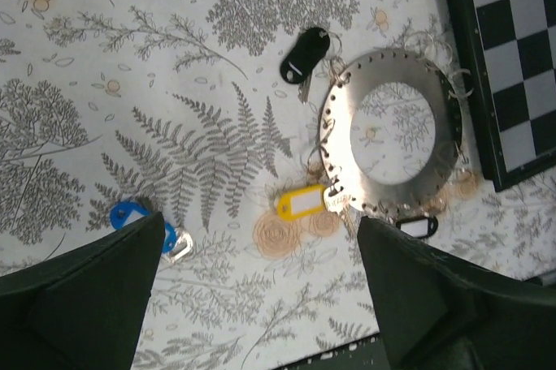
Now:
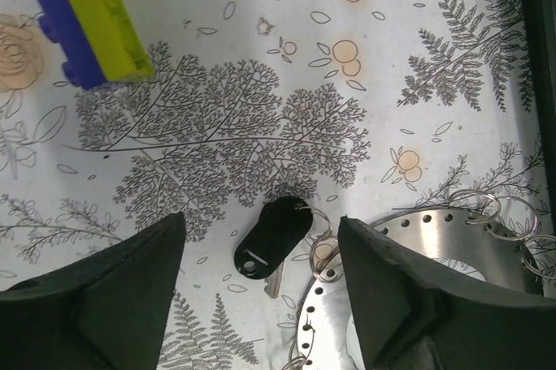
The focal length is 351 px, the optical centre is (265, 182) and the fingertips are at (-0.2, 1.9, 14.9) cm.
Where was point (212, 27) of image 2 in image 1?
out of view
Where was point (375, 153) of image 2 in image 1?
[362, 9]
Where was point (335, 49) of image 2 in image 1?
out of view
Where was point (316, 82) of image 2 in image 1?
out of view
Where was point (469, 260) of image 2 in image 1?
[418, 87]
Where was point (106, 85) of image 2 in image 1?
out of view
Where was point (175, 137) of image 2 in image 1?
out of view
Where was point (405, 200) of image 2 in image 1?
[380, 42]
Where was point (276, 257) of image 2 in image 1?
[307, 68]
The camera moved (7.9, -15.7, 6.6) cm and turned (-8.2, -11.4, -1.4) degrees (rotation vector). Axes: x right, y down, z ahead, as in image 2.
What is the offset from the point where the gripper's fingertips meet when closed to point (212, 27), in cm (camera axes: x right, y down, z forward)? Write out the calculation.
In image 1: out of view, so can't triangulate
Estimated depth: about 14.7 cm
Right of the camera = (x - centre x) * depth / focal length = (212 - 265) * 14.7 / 351 = -2.2 cm
Down from the camera = (y - centre y) * depth / focal length = (27 - 182) * 14.7 / 351 = -6.5 cm
From the fingertips = (right, down, depth) - fingertips = (-2.2, -6.5, 14.7) - (-0.2, 1.9, 14.9) = (-2.0, -8.4, -0.2) cm
Between the fingers? no
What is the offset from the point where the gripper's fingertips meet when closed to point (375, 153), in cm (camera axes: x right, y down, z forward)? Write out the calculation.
In image 1: (362, 9)
Lens distortion: small
Corrected for the turn = (362, 9) rotated by (8.2, 11.4, 1.4) degrees = (462, -74)
Shift in y = -74 - 153 = -227 px
Pixels from centre = -74 - 182 = -256 px
Depth = (focal length * move down - pixels from centre * move ahead) / shift = (351 * (-15.7) - (-256) * 6.6) / (-227) = (-5510.7 - (-1689.6)) / (-227) = -3821.1 / (-227) = 16.8 cm
Right of the camera = (x - centre x) * depth / focal length = (375 - 265) * 16.8 / 351 = 5.3 cm
Down from the camera = (y - centre y) * depth / focal length = (153 - 182) * 16.8 / 351 = -1.4 cm
From the fingertips = (right, down, depth) - fingertips = (5.3, -1.4, 16.8) - (-0.2, 1.9, 14.9) = (5.5, -3.3, 1.9) cm
Between the fingers? no
